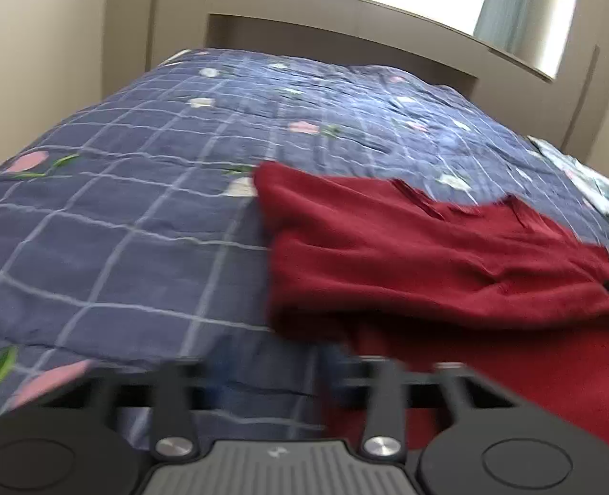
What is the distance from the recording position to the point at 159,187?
275 millimetres

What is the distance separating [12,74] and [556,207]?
1554mm

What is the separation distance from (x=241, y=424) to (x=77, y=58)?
1707mm

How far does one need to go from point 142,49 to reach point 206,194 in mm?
1602

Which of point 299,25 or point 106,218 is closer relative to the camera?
point 106,218

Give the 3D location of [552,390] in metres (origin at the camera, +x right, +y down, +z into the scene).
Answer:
(0.170, 0.094, 0.182)

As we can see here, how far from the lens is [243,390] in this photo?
0.156 m

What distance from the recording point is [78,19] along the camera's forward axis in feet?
3.522

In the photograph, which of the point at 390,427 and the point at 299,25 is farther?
the point at 299,25

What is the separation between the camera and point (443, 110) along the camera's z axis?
2.759 ft

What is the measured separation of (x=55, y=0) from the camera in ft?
2.839

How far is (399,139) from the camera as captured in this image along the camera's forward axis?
55.2 cm

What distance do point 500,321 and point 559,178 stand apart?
651 millimetres

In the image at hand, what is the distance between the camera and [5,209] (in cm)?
20.0

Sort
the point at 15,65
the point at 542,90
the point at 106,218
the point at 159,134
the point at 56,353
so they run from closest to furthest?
1. the point at 56,353
2. the point at 106,218
3. the point at 159,134
4. the point at 15,65
5. the point at 542,90

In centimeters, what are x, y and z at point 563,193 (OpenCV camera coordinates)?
(51.6, -10.8, 56.1)

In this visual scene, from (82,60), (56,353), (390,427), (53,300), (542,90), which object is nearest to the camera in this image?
(390,427)

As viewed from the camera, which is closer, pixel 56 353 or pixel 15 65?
pixel 56 353

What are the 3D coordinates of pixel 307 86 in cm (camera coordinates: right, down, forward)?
(1.1, -35.3, 72.5)

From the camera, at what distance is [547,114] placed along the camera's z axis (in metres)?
1.568

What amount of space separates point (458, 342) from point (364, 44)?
5.722 feet

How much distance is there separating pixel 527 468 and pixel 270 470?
0.048m

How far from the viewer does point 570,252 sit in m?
0.328
